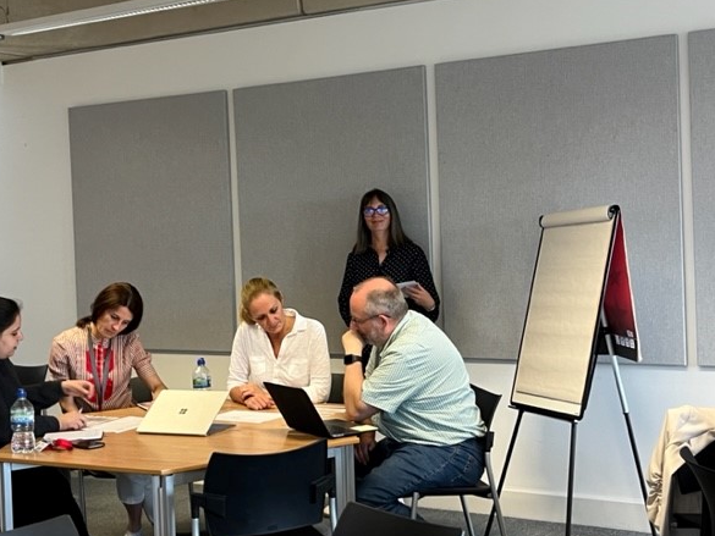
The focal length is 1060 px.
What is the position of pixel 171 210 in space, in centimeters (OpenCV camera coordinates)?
(-125, -39, 712)

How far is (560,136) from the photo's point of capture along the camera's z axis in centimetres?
572

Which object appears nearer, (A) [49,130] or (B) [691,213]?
(B) [691,213]

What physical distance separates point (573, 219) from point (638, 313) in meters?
0.70

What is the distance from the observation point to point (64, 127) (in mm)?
7599

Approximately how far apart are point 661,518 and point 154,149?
4.51 meters

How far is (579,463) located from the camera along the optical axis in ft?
19.0

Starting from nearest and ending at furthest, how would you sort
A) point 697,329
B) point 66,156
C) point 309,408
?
point 309,408 → point 697,329 → point 66,156

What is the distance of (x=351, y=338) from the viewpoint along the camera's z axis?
4898 mm

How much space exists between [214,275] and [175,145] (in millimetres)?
915

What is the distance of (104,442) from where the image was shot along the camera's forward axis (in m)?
4.32

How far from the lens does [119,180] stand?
7.33m

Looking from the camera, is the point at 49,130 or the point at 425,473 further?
the point at 49,130

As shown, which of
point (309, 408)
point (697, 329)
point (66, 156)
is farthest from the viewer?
point (66, 156)

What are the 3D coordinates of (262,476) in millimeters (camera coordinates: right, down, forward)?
(-336, 737, 3727)

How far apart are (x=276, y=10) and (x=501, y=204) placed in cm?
195

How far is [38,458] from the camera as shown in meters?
4.03

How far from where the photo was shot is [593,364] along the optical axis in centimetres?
488

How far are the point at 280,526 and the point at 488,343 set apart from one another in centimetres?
247

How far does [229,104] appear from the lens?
6870mm

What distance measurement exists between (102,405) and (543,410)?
2187 millimetres

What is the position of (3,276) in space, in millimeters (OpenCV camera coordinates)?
(-2668, 64, 7962)

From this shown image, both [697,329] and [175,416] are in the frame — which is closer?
[175,416]
